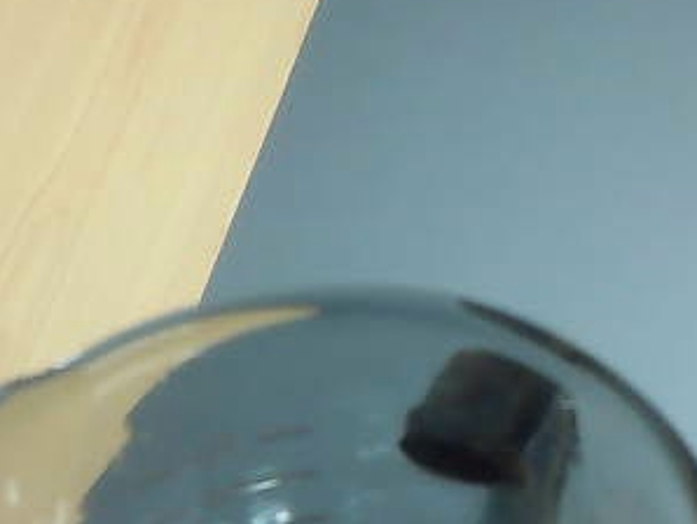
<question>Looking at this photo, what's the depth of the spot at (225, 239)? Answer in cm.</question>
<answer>79.5 cm</answer>
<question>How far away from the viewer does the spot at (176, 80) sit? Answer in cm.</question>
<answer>61.7 cm</answer>
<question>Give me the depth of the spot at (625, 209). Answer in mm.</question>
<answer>775 mm</answer>
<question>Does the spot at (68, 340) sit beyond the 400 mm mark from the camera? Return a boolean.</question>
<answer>true</answer>
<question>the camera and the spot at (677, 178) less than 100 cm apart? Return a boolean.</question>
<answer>true</answer>
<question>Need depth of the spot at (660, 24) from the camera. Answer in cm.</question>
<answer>83.2 cm</answer>
